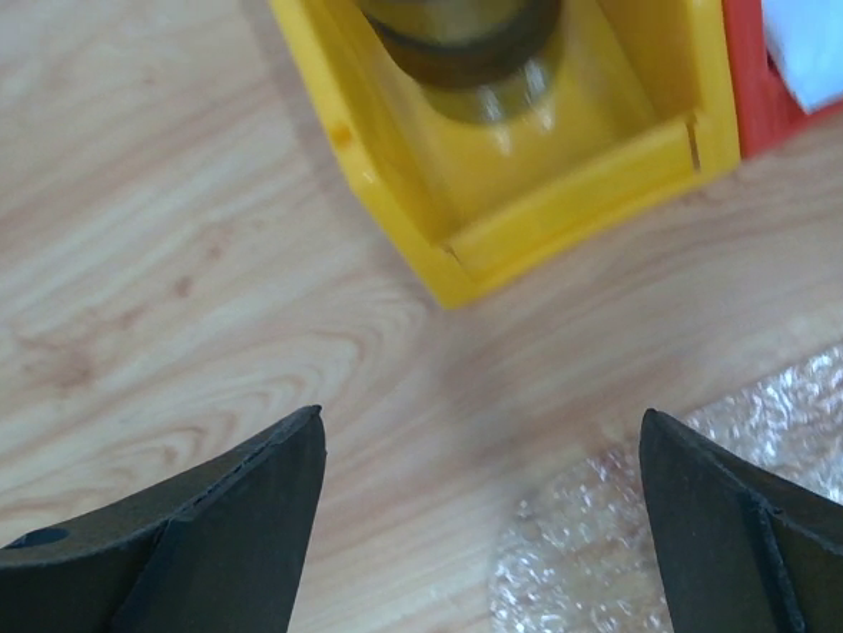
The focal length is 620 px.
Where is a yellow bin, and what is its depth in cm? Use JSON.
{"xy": [485, 194], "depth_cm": 26.0}
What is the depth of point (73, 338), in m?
0.29
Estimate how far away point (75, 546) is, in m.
0.07
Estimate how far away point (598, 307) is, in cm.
25.3
